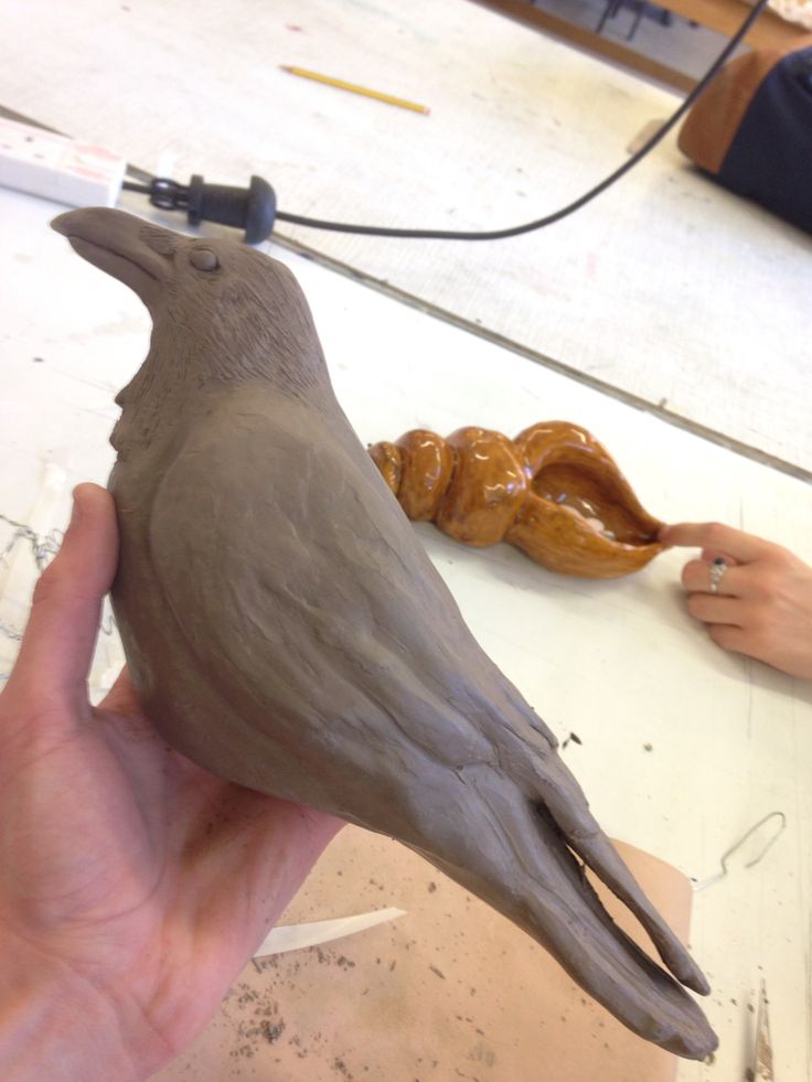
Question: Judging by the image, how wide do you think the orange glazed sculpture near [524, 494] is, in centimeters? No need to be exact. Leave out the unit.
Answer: 8

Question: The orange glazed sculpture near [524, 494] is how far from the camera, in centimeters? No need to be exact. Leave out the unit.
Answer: 80

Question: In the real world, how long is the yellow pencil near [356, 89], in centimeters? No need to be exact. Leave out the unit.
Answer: 16

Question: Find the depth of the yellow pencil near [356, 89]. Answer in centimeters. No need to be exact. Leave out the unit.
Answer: 128

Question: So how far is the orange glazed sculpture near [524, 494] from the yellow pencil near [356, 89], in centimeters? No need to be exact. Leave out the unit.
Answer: 67

